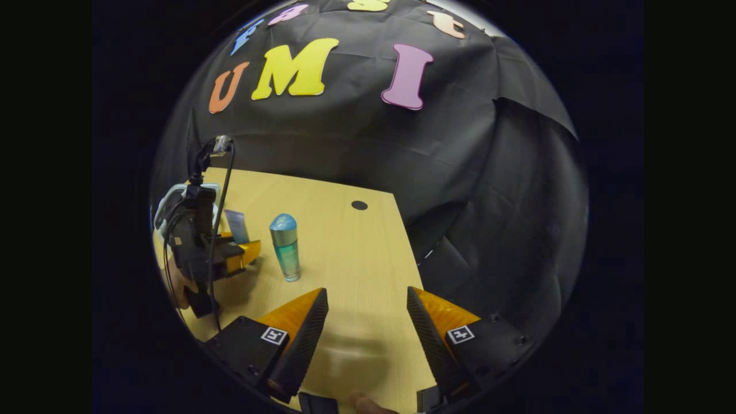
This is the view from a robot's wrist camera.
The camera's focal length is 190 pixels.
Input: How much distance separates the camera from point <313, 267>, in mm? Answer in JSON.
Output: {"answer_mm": 346}
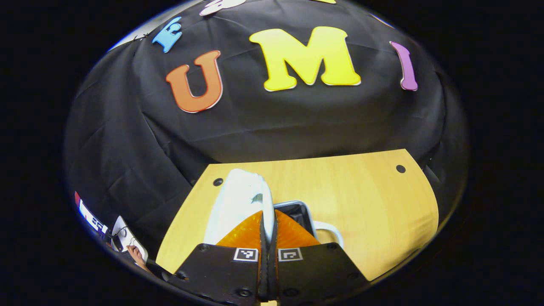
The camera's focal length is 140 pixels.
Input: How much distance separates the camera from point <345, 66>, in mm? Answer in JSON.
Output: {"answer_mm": 311}
